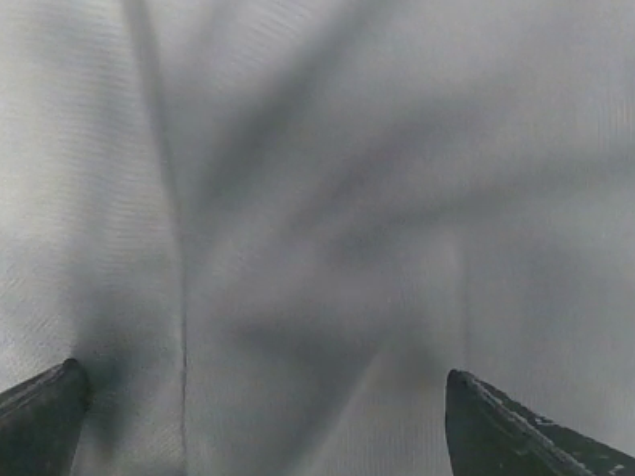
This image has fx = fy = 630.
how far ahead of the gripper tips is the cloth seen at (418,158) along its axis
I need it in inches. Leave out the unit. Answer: 1.2
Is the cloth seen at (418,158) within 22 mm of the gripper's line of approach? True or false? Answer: False.
